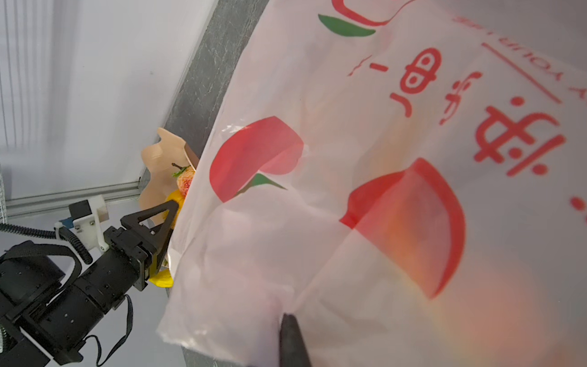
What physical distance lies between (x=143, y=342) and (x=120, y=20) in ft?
2.099

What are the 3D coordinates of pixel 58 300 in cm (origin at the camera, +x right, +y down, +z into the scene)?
(-27.1, 12.5, 34.5)

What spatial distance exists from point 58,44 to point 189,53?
0.629 feet

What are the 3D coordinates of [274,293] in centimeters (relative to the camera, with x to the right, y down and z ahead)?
(-0.7, 3.8, 11.8)

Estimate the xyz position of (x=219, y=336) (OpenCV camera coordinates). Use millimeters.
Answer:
(-25, 48, 106)

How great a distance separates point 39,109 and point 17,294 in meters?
0.308

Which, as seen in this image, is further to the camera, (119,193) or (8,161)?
(119,193)

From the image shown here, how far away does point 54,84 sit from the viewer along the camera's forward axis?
1.487ft

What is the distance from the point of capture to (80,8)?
376 mm

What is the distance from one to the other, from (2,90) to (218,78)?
32.9cm

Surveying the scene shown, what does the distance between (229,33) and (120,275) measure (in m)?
0.332

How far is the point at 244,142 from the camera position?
17.3cm

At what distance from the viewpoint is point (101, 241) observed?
41.0cm

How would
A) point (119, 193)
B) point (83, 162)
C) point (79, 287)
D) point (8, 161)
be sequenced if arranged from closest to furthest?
point (79, 287) < point (8, 161) < point (83, 162) < point (119, 193)

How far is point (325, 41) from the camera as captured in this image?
17.6cm

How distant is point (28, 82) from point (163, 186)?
25.0cm

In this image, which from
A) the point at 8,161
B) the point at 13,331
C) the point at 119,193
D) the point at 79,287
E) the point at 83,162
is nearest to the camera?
the point at 13,331

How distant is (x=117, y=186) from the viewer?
789 millimetres

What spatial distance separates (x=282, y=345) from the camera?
8.0cm

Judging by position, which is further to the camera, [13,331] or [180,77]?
[180,77]

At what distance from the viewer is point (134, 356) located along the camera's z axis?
27.02 inches

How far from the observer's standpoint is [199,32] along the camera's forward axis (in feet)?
1.563
